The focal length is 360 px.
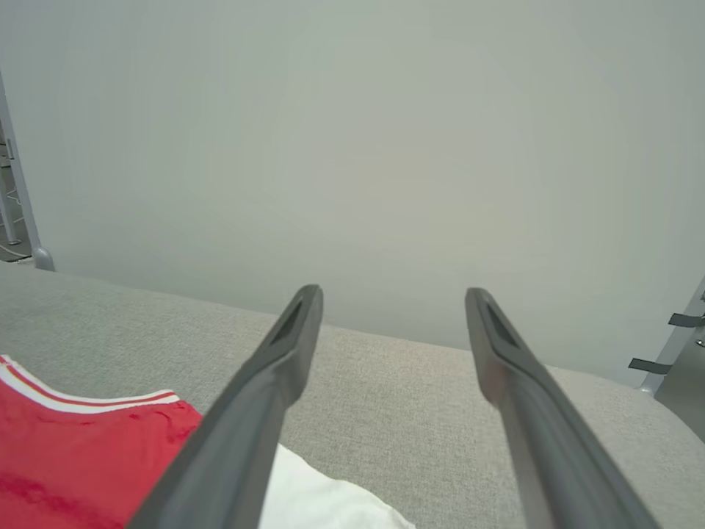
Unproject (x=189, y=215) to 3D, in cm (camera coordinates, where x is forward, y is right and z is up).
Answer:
(63.9, -27.9, 8.4)

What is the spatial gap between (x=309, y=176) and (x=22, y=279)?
0.374 metres

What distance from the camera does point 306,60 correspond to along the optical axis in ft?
1.617

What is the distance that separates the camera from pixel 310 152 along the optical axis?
542 millimetres

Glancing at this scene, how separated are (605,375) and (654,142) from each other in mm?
375

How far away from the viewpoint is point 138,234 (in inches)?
26.86

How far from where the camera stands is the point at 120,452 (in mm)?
242

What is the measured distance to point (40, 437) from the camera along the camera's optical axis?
246mm

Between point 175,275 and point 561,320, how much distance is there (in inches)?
26.90

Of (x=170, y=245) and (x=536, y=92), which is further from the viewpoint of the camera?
(x=170, y=245)

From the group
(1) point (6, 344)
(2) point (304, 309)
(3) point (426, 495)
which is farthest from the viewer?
(1) point (6, 344)

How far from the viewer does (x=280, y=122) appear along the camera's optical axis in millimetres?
535

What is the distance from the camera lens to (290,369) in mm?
84

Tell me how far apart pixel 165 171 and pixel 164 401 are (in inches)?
17.78

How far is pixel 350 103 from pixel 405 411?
0.402 m

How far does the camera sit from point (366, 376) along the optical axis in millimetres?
346

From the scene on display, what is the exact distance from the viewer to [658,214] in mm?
457

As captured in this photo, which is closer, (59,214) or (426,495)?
(426,495)

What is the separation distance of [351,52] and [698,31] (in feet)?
1.368

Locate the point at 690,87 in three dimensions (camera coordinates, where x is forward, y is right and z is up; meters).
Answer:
(0.393, 0.412, 0.217)

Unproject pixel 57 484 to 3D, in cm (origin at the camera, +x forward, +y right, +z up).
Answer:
(21.9, -17.5, -13.1)

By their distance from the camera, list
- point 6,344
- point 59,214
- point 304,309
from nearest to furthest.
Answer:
point 304,309, point 6,344, point 59,214

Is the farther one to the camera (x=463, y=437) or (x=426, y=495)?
(x=463, y=437)
